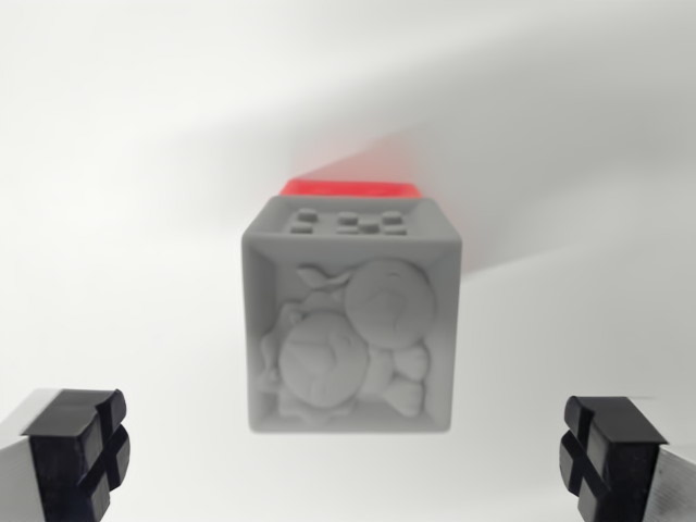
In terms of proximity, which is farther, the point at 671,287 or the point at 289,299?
the point at 671,287

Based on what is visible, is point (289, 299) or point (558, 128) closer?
point (289, 299)

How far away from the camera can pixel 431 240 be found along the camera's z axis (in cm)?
13.3

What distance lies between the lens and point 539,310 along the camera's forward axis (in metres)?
0.248

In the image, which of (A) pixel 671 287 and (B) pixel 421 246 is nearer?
(B) pixel 421 246

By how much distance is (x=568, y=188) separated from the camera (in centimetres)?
23.2

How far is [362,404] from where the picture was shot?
14.2 centimetres

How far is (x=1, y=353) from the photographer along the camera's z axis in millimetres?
255

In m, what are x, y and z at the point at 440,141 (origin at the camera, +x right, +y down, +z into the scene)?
(0.035, -0.050, 0.227)

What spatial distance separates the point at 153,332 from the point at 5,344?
0.224 feet

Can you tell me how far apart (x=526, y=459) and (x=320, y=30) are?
217 mm

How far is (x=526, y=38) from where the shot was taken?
21.6cm

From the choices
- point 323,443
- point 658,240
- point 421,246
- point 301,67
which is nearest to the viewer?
point 421,246

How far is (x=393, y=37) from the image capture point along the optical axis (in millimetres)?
215

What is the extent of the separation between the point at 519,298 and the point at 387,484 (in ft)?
0.374

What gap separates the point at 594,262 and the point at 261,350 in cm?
16.6

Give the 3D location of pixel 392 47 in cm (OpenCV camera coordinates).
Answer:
(1.4, -8.4, 21.7)

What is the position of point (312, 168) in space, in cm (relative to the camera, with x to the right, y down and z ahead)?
(-1.8, -4.0, 23.0)

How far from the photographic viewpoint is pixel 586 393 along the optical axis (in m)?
0.260

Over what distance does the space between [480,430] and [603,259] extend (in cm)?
9.8

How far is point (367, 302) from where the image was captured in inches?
5.35

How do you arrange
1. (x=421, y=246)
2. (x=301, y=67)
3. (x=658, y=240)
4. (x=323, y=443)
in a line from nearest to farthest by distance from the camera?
(x=421, y=246) → (x=301, y=67) → (x=658, y=240) → (x=323, y=443)

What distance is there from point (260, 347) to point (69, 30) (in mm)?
161
